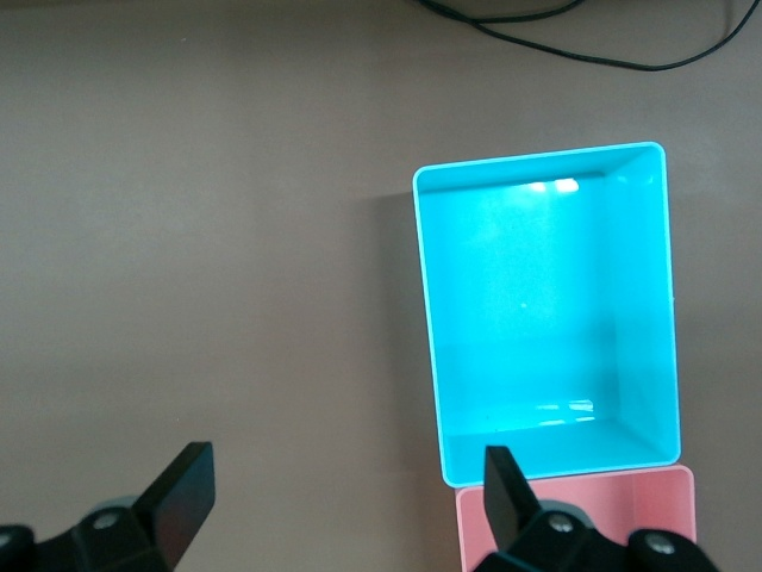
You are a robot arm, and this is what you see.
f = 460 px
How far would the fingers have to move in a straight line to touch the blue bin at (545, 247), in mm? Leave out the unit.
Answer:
433
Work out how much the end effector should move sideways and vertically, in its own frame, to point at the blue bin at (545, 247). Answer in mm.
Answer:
202 right and 63 up
